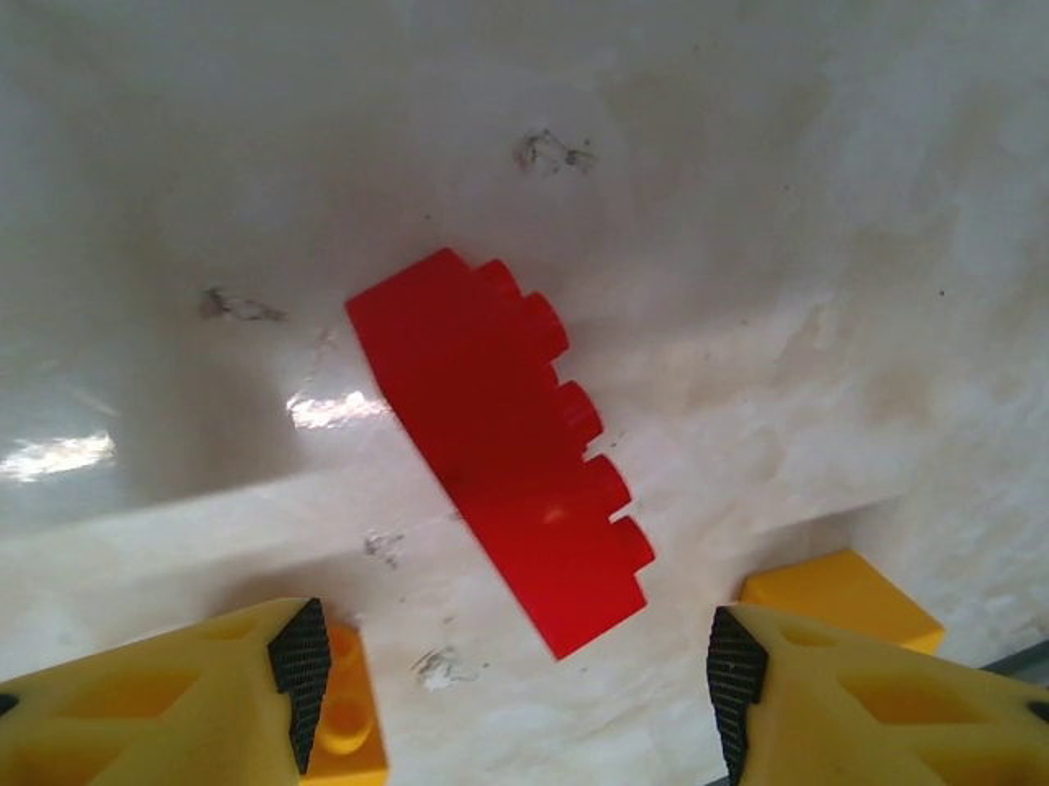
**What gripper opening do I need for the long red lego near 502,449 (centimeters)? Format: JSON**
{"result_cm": 2.4}

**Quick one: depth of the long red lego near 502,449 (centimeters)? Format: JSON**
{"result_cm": 8.5}

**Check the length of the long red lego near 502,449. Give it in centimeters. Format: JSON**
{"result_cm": 6.8}

